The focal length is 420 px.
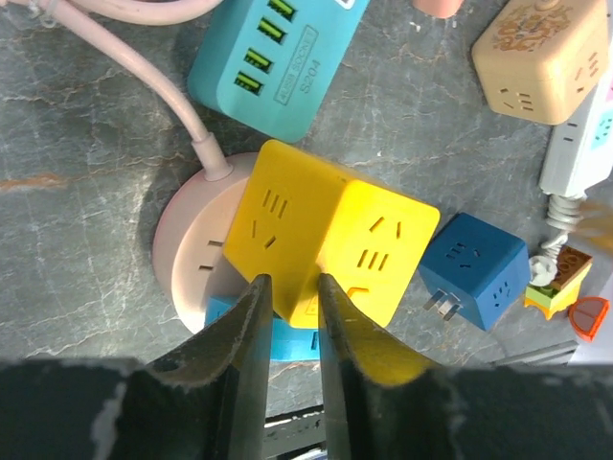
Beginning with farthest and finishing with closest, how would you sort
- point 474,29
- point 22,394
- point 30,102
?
1. point 474,29
2. point 30,102
3. point 22,394

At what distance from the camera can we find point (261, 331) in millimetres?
124

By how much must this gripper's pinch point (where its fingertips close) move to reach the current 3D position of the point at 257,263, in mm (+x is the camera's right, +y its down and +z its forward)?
(-15, -6, 17)

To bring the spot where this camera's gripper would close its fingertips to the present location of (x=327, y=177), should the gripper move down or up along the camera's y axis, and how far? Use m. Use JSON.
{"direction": "up", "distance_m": 0.037}

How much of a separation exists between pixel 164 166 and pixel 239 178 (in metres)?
0.04

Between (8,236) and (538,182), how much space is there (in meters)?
0.42

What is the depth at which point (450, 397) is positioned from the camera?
0.04m

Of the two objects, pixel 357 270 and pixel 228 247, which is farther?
pixel 228 247

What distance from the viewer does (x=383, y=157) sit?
268mm

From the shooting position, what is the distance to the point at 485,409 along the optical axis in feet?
0.11

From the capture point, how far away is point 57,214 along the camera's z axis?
0.17m

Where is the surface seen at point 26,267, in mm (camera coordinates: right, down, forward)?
(-120, 16, 173)

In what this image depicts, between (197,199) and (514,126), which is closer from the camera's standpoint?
(197,199)

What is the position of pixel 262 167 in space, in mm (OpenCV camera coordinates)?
(-18, -26, 172)

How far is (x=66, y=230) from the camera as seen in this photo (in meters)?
0.18

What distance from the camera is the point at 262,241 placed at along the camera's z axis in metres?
0.17

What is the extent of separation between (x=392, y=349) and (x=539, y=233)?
0.44 meters

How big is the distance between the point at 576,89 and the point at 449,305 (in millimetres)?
170

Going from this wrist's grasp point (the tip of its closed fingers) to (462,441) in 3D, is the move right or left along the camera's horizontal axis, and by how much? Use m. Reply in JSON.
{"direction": "right", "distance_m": 0.018}

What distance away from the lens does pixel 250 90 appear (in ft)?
0.55

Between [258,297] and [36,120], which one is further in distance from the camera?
[36,120]

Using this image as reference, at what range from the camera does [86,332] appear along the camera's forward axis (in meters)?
0.20

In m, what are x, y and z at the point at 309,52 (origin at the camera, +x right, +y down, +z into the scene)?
(0.001, -0.074, 0.173)

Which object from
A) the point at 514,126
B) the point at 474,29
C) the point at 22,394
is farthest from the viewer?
the point at 514,126

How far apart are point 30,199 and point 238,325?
121mm

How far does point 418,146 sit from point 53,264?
225 millimetres

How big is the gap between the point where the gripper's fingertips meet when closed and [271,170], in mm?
48
